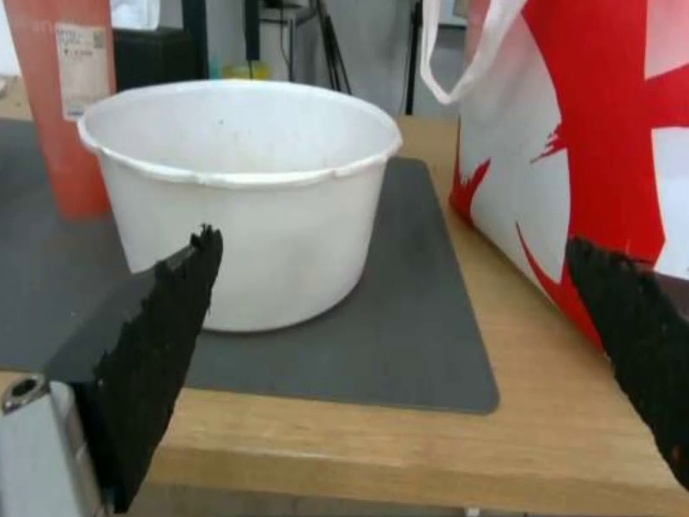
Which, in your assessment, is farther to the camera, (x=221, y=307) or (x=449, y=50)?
(x=449, y=50)

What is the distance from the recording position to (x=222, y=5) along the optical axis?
1206 millimetres

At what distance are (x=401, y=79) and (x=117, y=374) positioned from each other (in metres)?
3.00

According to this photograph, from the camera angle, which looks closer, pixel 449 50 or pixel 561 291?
pixel 561 291

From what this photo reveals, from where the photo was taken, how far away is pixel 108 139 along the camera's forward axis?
1.083ft

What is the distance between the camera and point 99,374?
0.254ft

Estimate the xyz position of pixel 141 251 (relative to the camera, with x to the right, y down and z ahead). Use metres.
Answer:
(-0.131, -0.004, 0.274)

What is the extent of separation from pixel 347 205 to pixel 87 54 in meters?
0.26

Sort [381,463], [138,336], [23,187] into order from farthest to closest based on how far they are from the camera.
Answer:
[23,187]
[381,463]
[138,336]

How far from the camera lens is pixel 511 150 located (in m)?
0.32

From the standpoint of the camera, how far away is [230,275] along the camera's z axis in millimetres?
258

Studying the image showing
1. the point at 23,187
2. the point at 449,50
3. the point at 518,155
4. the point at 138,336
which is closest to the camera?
the point at 138,336

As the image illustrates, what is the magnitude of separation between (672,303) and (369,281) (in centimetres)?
27.9

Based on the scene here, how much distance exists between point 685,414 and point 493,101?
0.27 meters

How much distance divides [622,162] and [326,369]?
201 mm

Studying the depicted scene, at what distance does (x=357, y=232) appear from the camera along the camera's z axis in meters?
0.29

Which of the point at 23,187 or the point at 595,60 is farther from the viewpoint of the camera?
the point at 23,187

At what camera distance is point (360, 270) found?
1.108 feet

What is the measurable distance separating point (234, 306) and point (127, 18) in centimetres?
59.2

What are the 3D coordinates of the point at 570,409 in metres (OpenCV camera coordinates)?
(0.144, 0.072, 0.260)

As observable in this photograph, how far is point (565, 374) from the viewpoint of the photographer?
284mm

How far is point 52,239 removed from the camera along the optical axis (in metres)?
0.38

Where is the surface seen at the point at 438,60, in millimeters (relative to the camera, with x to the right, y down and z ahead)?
(631, -991, 2721)
